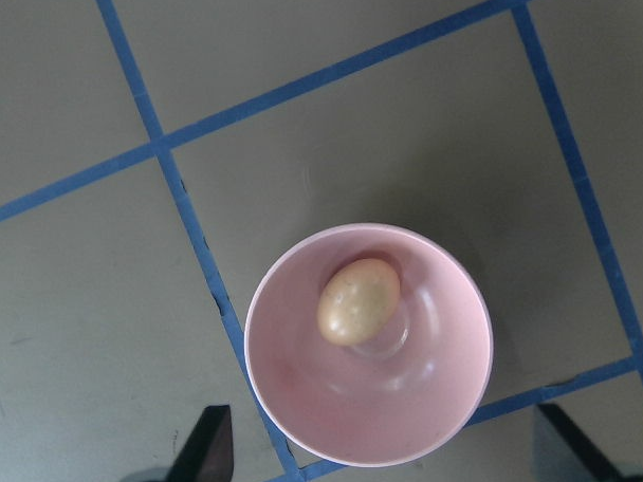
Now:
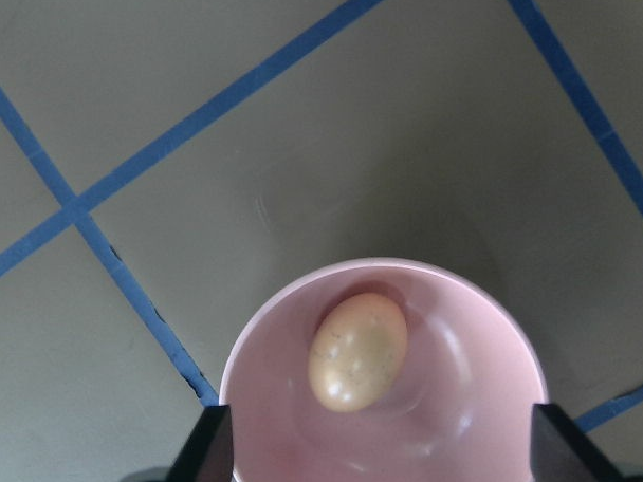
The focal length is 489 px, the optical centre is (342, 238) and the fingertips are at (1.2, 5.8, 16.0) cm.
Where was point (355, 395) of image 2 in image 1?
[349, 333]
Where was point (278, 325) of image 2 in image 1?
[302, 265]
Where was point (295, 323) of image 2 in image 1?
[315, 269]
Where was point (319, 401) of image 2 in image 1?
[321, 332]
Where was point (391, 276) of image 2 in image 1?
[396, 249]
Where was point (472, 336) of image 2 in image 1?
[447, 308]
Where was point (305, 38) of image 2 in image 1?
[370, 54]
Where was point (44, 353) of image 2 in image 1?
[106, 254]
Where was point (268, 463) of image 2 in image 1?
[271, 370]
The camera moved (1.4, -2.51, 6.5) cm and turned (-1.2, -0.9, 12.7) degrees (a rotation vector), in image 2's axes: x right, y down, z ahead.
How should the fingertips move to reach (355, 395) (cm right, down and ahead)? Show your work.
Same point in image 1: (349, 333)
Lens distortion: small
With the camera's turn undone = (349, 333) rotated by (1.2, 0.9, -12.7) degrees = (376, 318)
Shift in y = 318 - 395 = -77 px
Pixels from centre = 318 - 238 = 80 px
Depth = (focal length * move down - pixels from centre * move ahead) / shift = (489 * (-2.51) - 80 * 6.5) / (-77) = (-1227.39 - 520) / (-77) = -1747.39 / (-77) = 22.7 cm
Right of the camera = (x - centre x) * depth / focal length = (355 - 342) * 22.7 / 489 = 0.6 cm
Down from the camera = (y - centre y) * depth / focal length = (395 - 238) * 22.7 / 489 = 7.3 cm
Offset = (right, down, depth) - fingertips = (0.6, 7.3, 22.7) - (1.2, 5.8, 16.0) = (-0.6, 1.5, 6.7) cm
Would the fingertips close on that exact spot? no
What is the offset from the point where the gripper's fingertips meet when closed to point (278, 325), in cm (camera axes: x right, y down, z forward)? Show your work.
Same point in image 1: (302, 265)
Lens distortion: small
With the camera's turn undone = (302, 265) rotated by (1.2, 0.9, -12.7) degrees = (315, 262)
Shift in y = 262 - 325 = -63 px
Pixels from centre = 262 - 238 = 24 px
Depth = (focal length * move down - pixels from centre * move ahead) / shift = (489 * (-2.51) - 24 * 6.5) / (-63) = (-1227.39 - 156) / (-63) = -1383.39 / (-63) = 22.0 cm
Right of the camera = (x - centre x) * depth / focal length = (278 - 342) * 22.0 / 489 = -2.9 cm
Down from the camera = (y - centre y) * depth / focal length = (325 - 238) * 22.0 / 489 = 3.9 cm
Offset = (right, down, depth) - fingertips = (-2.9, 3.9, 22.0) - (1.2, 5.8, 16.0) = (-4.1, -1.9, 6.0) cm
Would the fingertips close on that exact spot? no
